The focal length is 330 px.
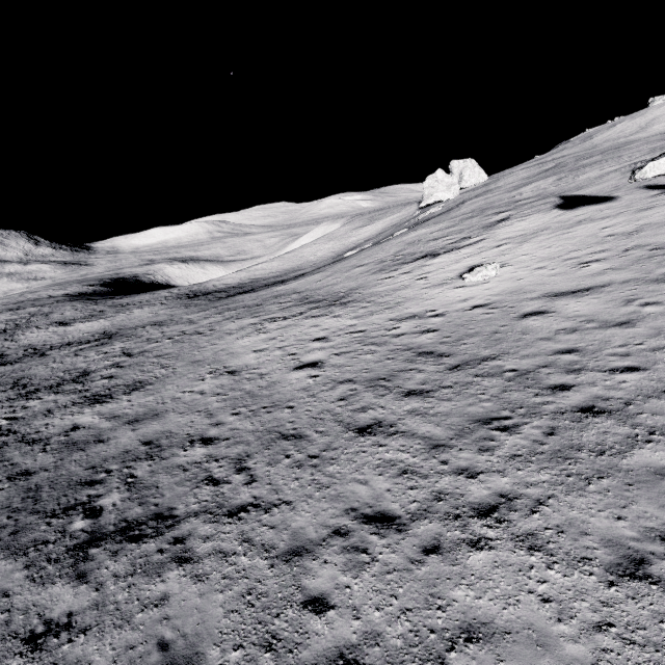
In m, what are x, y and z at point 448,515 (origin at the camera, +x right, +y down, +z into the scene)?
(2.39, 3.78, 6.85)

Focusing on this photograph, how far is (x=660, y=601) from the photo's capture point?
15.6 feet

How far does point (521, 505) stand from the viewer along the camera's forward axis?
21.7 feet

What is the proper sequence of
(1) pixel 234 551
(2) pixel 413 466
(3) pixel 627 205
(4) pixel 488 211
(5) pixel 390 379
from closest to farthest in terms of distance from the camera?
1. (1) pixel 234 551
2. (2) pixel 413 466
3. (5) pixel 390 379
4. (3) pixel 627 205
5. (4) pixel 488 211

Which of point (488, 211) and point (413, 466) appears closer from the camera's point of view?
point (413, 466)

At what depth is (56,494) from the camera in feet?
35.9

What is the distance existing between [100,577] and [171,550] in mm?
1589

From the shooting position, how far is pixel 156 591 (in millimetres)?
6891

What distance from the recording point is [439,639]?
16.5 ft

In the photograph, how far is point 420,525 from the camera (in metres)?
6.82

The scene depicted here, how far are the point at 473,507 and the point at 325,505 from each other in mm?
3270

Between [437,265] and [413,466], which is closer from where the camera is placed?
[413,466]

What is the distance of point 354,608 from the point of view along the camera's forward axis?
18.7 feet

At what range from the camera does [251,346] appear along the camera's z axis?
20.6 m

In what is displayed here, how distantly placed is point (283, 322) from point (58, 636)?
1844 cm

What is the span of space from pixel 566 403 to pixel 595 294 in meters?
7.12

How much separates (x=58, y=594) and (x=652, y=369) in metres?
15.5

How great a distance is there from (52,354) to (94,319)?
2099 cm

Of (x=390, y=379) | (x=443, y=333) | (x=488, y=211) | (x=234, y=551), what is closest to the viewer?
(x=234, y=551)

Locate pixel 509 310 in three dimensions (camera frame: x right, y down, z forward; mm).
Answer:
(7747, -977, 14539)

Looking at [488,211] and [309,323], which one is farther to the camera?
[488,211]

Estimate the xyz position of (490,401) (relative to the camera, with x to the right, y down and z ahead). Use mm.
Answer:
(4613, 2012, 9680)

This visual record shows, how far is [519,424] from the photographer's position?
857 cm
